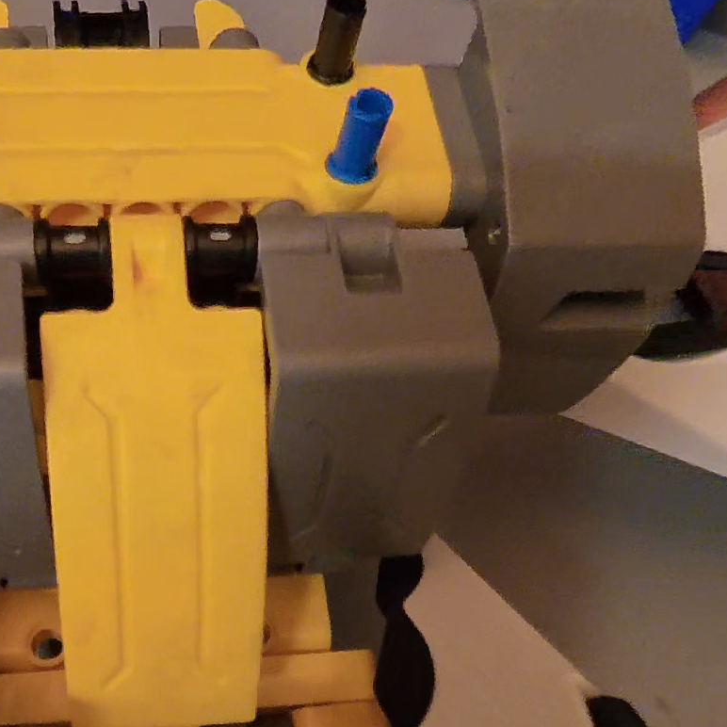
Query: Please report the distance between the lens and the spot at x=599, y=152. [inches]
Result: Somewhere near 4.0 inches.
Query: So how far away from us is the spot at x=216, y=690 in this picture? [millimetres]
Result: 88 millimetres.
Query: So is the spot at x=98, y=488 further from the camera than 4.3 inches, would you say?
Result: nope
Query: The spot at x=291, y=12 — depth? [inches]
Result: Roughly 13.0 inches.
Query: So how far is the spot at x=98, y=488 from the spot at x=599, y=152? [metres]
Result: It comes to 0.066 metres.
